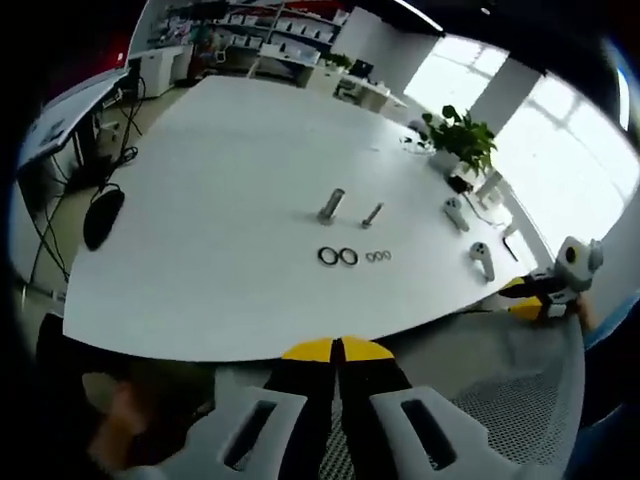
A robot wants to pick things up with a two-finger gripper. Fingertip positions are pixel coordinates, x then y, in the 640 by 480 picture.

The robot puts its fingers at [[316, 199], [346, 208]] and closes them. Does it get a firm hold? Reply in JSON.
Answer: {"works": true}

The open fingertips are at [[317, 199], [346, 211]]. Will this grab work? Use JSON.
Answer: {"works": true}

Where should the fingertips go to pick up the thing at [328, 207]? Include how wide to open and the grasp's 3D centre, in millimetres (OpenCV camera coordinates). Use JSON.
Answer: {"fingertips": [[318, 200], [345, 208]], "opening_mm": 50, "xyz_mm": [-1, -66, 354]}

